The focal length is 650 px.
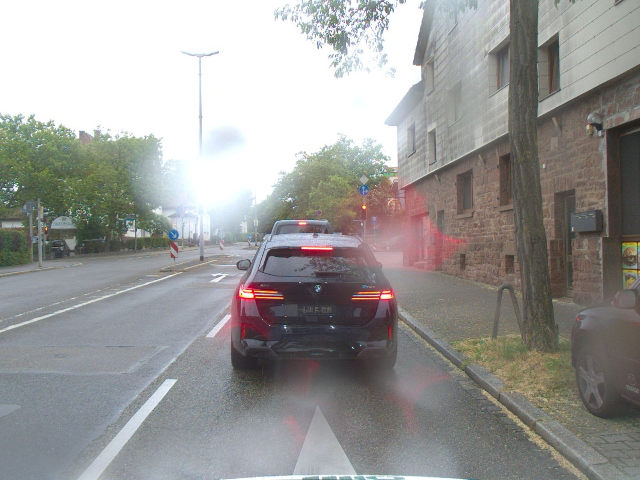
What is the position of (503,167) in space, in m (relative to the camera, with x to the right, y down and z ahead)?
(4.68, -1.78, 16.46)

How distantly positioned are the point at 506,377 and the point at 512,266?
32.0 feet

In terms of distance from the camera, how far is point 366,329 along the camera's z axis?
6.63 meters

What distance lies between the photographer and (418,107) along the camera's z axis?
2460cm

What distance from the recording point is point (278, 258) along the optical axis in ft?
22.0

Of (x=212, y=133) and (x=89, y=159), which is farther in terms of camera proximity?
(x=89, y=159)

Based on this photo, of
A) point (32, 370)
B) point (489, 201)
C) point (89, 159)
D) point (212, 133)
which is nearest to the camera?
point (32, 370)

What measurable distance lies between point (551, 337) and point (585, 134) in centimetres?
639

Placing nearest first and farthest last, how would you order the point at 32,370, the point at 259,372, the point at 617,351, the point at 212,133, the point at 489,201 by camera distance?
the point at 617,351 < the point at 259,372 < the point at 32,370 < the point at 489,201 < the point at 212,133

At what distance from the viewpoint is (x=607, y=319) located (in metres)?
5.05

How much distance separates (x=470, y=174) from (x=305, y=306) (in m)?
14.2

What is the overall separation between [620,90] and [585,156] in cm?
160

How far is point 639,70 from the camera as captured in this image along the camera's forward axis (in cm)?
1015

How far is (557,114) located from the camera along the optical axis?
13233mm

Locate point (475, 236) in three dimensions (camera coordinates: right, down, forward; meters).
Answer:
(4.51, -0.10, 18.78)

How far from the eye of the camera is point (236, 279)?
261 inches

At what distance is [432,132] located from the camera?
22.9 meters

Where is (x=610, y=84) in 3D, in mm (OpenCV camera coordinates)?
(4898, -2504, 10873)

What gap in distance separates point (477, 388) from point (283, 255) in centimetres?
233

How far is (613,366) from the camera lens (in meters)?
4.99

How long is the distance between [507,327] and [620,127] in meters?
4.03

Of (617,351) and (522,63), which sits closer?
(617,351)

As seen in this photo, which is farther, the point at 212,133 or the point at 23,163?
the point at 23,163
